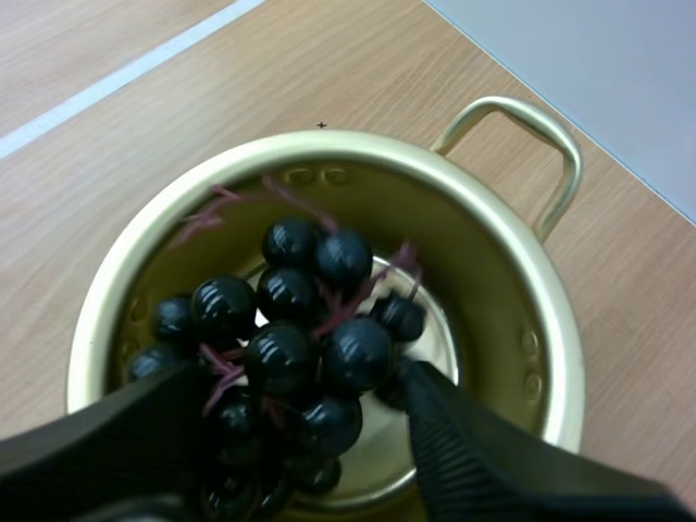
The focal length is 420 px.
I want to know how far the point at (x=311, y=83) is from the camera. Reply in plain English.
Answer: From the look of it, the point at (x=311, y=83) is 25.5 cm from the camera.
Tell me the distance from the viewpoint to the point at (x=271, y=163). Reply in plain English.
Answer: The distance from the camera to the point at (x=271, y=163) is 15.6 cm.
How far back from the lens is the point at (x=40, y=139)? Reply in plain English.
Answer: From where the picture was taken, the point at (x=40, y=139) is about 23.6 cm away.
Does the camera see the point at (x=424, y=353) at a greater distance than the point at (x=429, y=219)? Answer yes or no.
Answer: Yes.
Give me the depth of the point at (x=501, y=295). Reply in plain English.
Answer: From the lens, the point at (x=501, y=295) is about 15.8 cm away.
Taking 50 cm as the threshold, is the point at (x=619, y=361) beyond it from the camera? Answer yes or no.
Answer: No.
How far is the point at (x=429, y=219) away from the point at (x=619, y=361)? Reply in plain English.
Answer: The straight-line distance between the point at (x=429, y=219) and the point at (x=619, y=361) is 12.9 cm.
